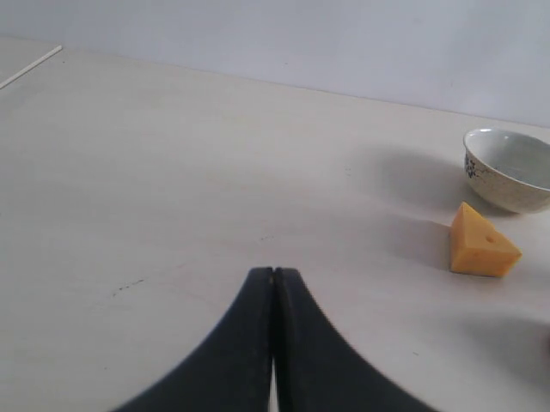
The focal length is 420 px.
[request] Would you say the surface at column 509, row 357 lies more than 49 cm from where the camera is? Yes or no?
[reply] no
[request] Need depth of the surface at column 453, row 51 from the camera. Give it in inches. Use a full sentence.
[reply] The distance between the lens and the surface at column 453, row 51 is 24.3 in.
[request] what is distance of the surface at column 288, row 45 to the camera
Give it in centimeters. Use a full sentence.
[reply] Seen from the camera, the surface at column 288, row 45 lies at a depth of 64.2 cm.
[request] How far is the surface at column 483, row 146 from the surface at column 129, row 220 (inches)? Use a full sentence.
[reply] Measured in 3D, the distance from the surface at column 483, row 146 to the surface at column 129, row 220 is 15.3 in.
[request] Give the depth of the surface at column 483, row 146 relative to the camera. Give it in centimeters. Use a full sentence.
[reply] The surface at column 483, row 146 is at a depth of 48.2 cm.
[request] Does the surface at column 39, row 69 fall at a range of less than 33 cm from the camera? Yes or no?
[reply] no
